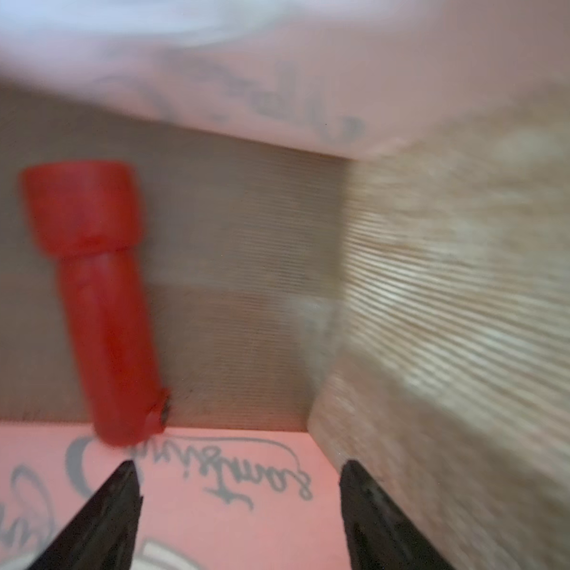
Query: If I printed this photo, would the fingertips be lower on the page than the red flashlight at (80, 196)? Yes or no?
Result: Yes.
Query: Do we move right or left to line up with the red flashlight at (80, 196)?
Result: Left.
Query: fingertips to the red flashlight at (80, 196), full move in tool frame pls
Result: 0.066 meters left; 0.060 meters up; 0.074 meters forward.
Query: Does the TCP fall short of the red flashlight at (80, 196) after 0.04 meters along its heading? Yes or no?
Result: Yes.
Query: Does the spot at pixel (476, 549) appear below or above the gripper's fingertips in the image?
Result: Below.
